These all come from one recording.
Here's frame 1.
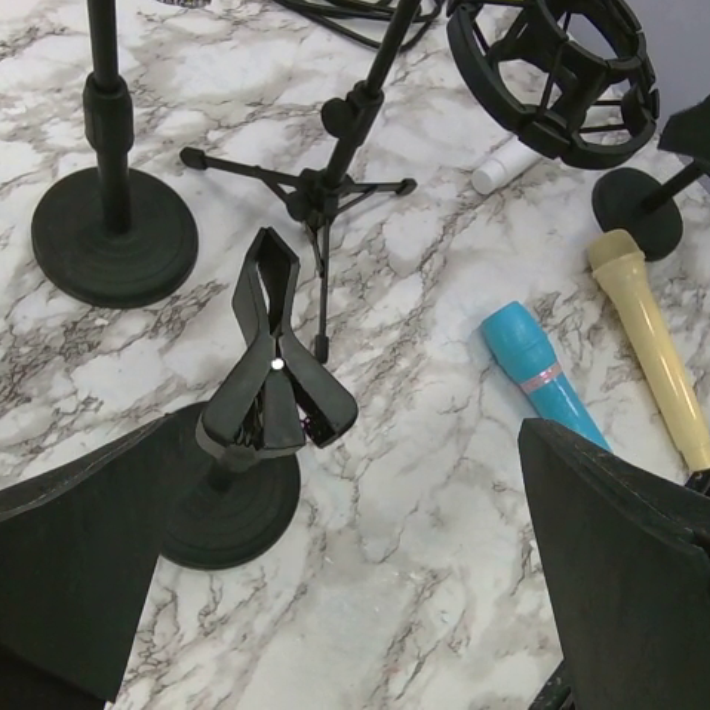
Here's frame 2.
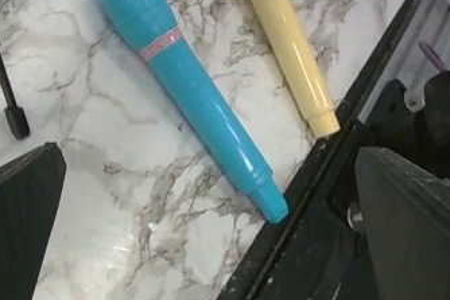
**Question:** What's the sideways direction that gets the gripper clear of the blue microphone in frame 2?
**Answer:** right

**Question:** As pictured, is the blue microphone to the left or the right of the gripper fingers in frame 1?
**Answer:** right

